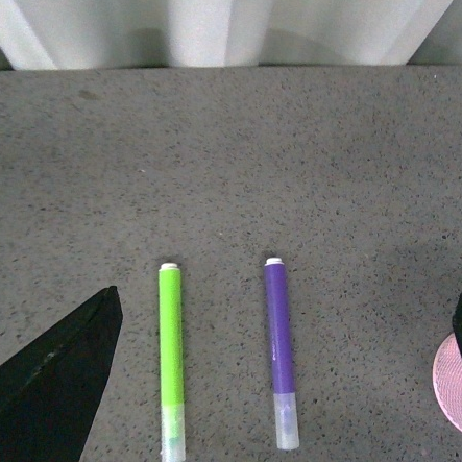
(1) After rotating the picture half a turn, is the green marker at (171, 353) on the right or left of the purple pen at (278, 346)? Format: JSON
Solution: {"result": "right"}
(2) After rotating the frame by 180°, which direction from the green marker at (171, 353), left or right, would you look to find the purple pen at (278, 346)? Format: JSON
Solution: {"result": "left"}
